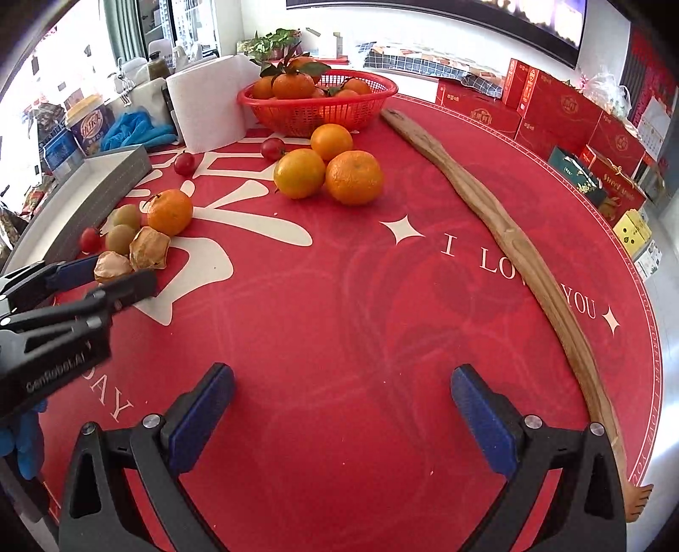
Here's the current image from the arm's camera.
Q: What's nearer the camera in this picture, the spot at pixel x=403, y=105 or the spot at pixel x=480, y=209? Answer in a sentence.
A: Of the spot at pixel x=403, y=105 and the spot at pixel x=480, y=209, nearest the camera position is the spot at pixel x=480, y=209.
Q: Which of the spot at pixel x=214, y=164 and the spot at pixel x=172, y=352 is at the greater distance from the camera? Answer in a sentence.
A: Of the spot at pixel x=214, y=164 and the spot at pixel x=172, y=352, the one sitting further away is the spot at pixel x=214, y=164.
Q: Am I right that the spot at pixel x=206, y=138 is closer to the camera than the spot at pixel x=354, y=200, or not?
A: Nope.
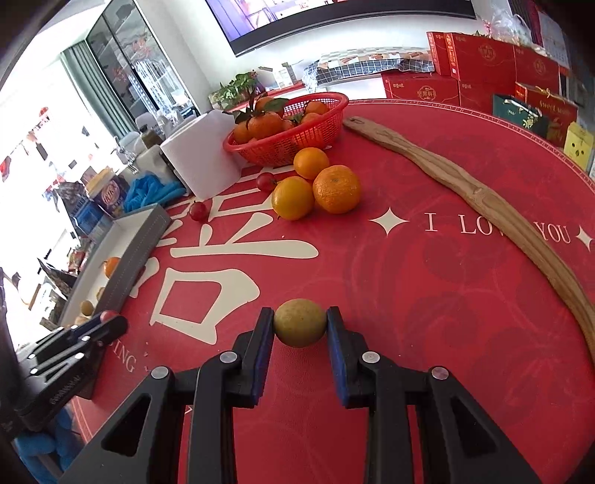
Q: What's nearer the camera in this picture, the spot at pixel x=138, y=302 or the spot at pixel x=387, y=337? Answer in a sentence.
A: Of the spot at pixel x=138, y=302 and the spot at pixel x=387, y=337, nearest the camera position is the spot at pixel x=387, y=337.
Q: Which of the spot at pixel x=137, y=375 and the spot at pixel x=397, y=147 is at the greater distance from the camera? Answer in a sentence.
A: Of the spot at pixel x=137, y=375 and the spot at pixel x=397, y=147, the one sitting further away is the spot at pixel x=397, y=147.
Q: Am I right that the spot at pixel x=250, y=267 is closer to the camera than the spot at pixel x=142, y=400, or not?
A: Nope.
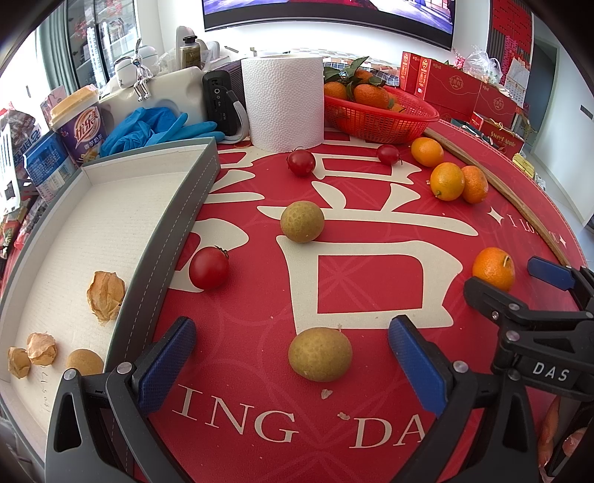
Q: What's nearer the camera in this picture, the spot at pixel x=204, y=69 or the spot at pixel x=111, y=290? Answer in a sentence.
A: Of the spot at pixel x=204, y=69 and the spot at pixel x=111, y=290, nearest the camera position is the spot at pixel x=111, y=290.
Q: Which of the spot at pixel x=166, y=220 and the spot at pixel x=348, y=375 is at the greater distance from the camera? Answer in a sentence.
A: Of the spot at pixel x=166, y=220 and the spot at pixel x=348, y=375, the one sitting further away is the spot at pixel x=166, y=220.
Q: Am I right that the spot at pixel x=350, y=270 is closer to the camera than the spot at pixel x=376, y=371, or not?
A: Nope.
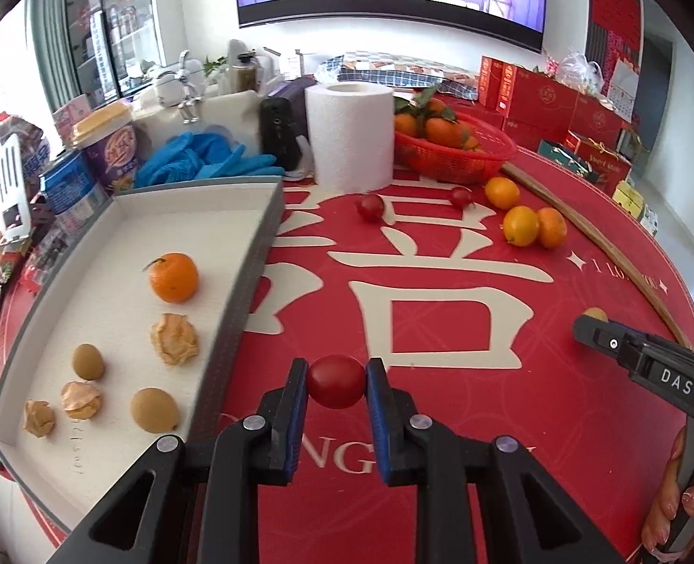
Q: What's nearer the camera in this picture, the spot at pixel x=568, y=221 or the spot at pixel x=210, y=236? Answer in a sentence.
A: Of the spot at pixel x=568, y=221 and the spot at pixel x=210, y=236, nearest the camera position is the spot at pixel x=210, y=236.
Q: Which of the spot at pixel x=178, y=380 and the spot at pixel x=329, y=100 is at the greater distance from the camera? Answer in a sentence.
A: Of the spot at pixel x=178, y=380 and the spot at pixel x=329, y=100, the one sitting further away is the spot at pixel x=329, y=100.
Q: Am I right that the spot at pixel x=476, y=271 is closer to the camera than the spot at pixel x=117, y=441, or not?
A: Nope.
